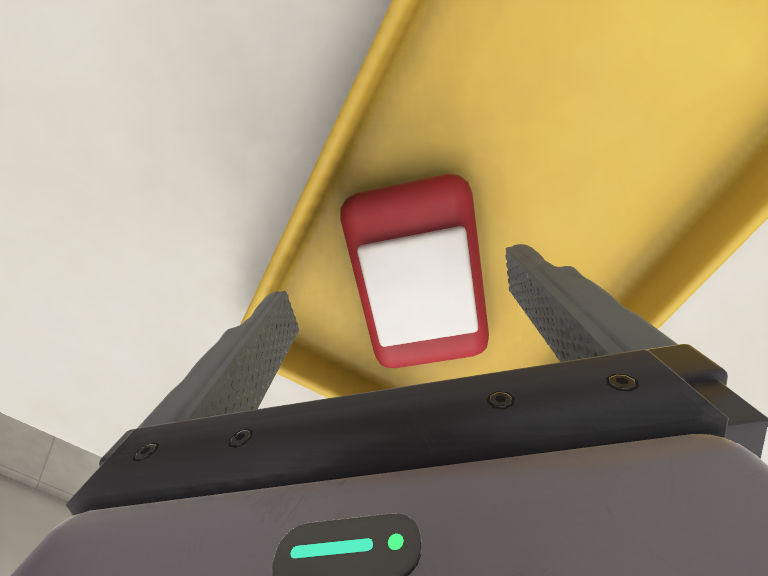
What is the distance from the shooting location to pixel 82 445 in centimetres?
33.1

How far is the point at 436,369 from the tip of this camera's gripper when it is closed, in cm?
11.1

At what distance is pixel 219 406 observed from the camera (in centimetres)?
11.6

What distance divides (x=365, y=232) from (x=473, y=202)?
0.065 meters

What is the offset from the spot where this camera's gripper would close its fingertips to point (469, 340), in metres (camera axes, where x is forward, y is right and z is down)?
(0.045, 0.048, 0.032)

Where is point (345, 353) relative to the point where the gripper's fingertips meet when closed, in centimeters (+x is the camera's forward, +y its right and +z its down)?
(8.6, -3.5, 4.7)

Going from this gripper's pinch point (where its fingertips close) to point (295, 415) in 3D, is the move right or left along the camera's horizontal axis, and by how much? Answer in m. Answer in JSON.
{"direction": "left", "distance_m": 0.024}

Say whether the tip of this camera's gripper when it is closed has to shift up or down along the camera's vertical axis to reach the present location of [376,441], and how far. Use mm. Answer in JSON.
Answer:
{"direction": "down", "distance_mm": 25}

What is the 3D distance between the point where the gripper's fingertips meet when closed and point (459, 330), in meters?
0.057

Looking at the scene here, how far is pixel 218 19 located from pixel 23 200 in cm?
18.3

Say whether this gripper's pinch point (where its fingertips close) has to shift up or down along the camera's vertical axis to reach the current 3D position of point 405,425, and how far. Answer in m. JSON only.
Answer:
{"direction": "down", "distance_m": 0.023}

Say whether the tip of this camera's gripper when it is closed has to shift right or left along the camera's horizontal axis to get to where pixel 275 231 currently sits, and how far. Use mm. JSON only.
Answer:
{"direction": "left", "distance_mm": 80}

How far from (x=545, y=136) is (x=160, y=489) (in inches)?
9.18

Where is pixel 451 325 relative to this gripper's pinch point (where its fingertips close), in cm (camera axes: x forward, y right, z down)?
(3.3, 3.4, 2.1)

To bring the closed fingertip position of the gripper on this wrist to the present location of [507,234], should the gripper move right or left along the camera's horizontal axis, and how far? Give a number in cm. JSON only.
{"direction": "right", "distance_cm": 7.3}

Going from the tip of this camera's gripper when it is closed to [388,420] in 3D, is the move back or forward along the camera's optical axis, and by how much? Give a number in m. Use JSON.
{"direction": "back", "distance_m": 0.119}

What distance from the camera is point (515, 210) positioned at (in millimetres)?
227

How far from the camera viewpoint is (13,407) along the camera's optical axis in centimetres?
31.7

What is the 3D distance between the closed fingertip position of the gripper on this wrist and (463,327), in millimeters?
58

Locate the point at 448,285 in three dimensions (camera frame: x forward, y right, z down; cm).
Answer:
(20.9, 3.7, -0.1)
